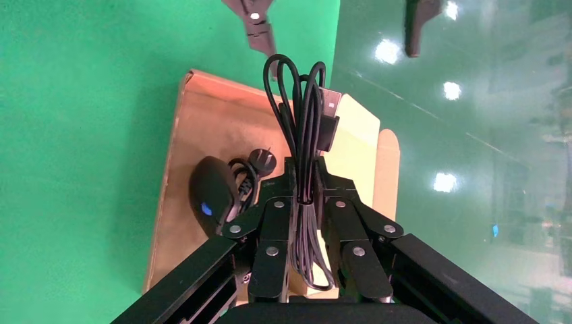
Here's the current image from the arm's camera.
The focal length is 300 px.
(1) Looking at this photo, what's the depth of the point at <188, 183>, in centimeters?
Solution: It's about 33.2 centimeters away.
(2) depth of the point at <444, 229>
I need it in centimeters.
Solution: Close to 150.3 centimeters.
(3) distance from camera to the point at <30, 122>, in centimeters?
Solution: Roughly 26.3 centimeters from the viewpoint.
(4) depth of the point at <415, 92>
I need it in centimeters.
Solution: Around 147.9 centimeters.
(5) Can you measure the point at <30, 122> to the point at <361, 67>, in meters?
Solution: My estimate is 1.237 meters.
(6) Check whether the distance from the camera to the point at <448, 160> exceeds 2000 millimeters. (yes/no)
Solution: no
